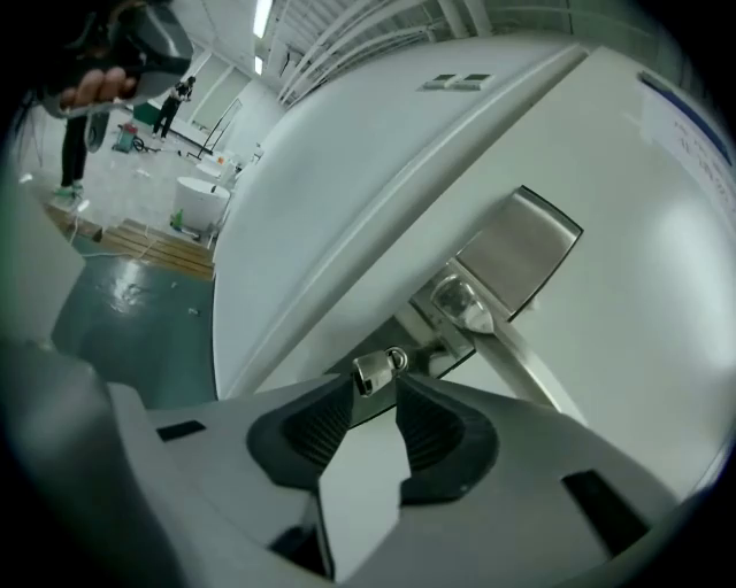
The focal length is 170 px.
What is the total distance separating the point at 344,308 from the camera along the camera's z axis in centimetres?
25.0

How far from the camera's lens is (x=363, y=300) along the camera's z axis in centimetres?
23.6

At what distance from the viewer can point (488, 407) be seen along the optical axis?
56mm

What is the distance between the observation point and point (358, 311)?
23.6 cm

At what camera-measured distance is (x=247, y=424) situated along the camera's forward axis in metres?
0.04
